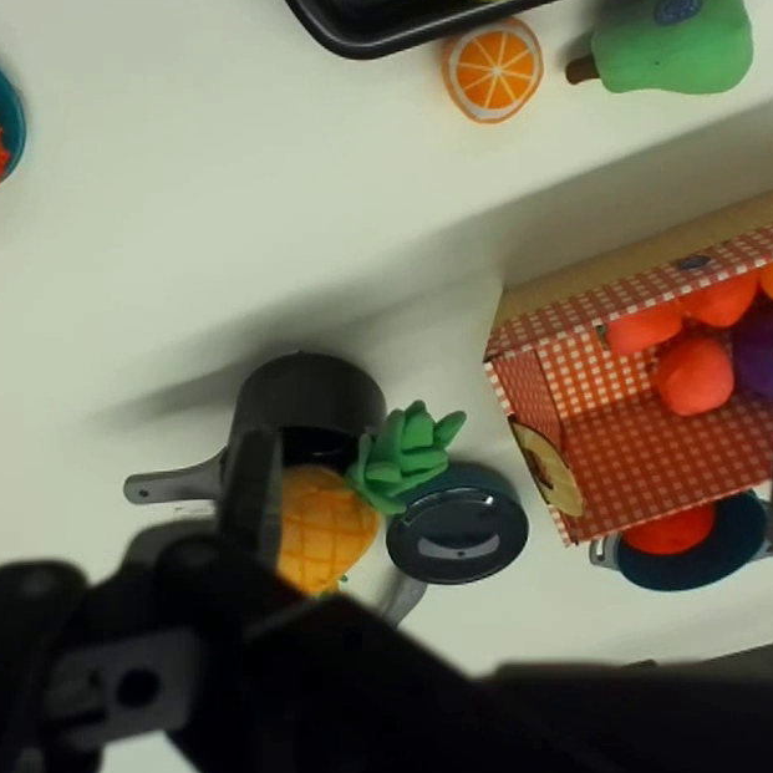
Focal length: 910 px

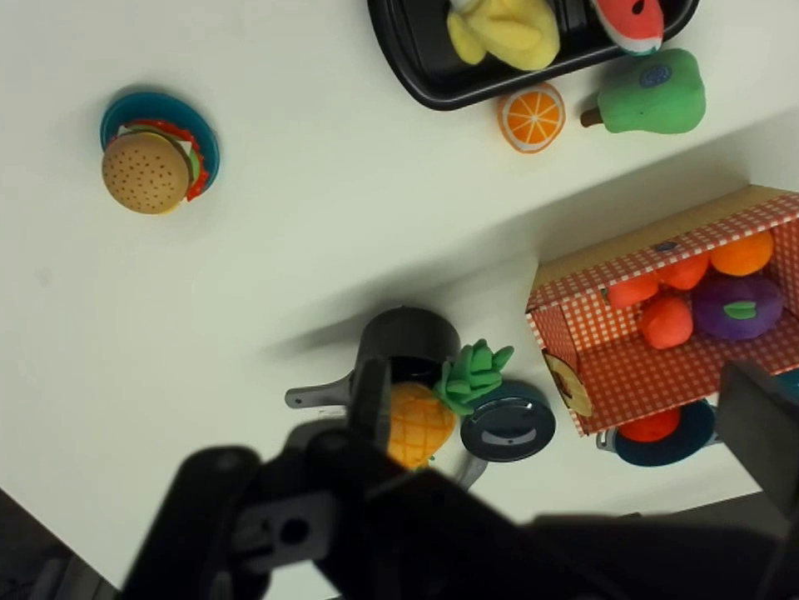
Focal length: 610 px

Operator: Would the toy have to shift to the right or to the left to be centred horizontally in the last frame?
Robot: Left.
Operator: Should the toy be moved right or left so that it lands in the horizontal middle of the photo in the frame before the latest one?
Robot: Left.
